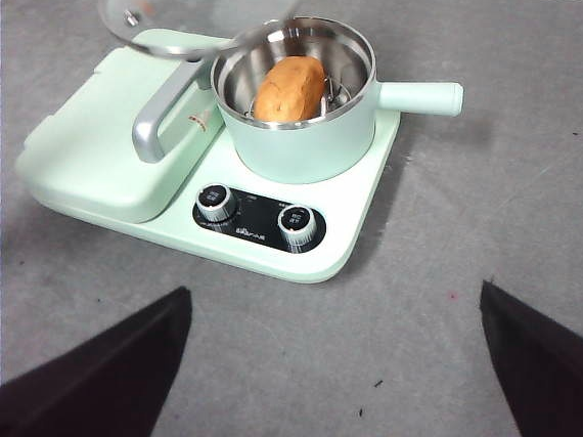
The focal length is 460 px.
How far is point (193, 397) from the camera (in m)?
0.396
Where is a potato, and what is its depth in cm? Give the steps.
Location: (289, 93)
Edge pixels: (259, 89), (323, 89)
Size in the image = 323 - 259 = 64 px
Actual size: about 6.4 cm
Depth = focal length * actual size / size in the image = 460 * 6.4 / 64 = 46.0 cm
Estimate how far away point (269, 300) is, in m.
0.445
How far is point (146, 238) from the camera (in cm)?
45.8
